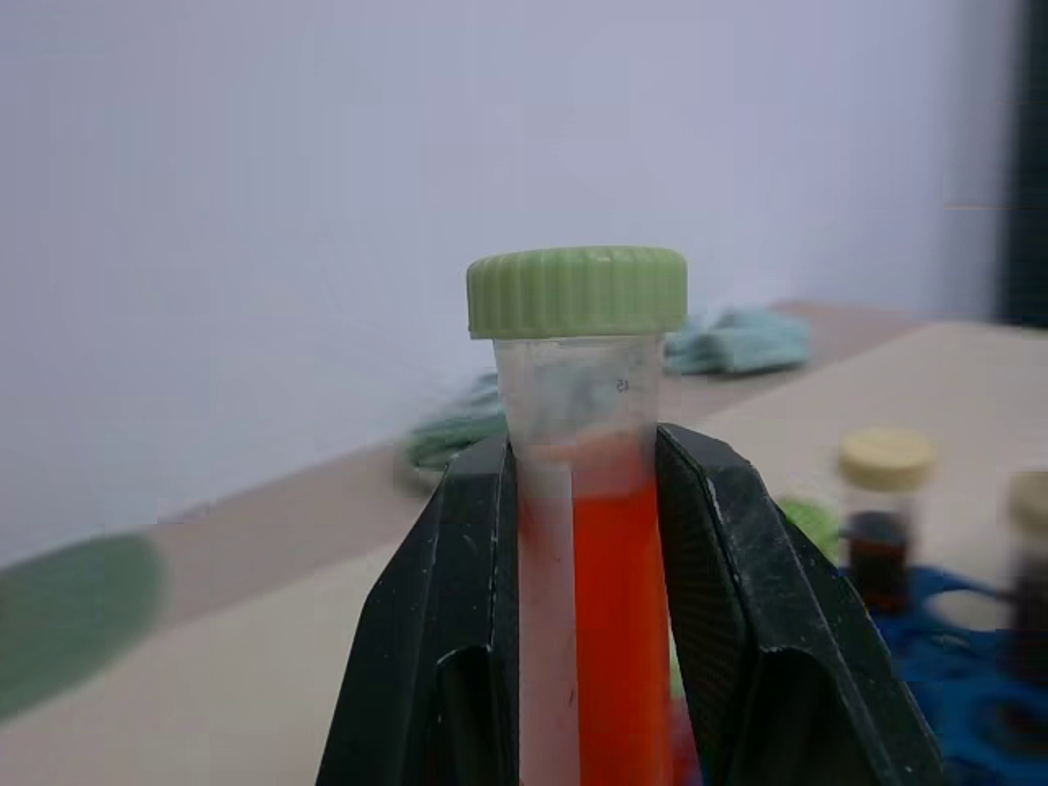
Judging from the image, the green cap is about 1.2 inches long.
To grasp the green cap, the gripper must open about 0.5 inches.
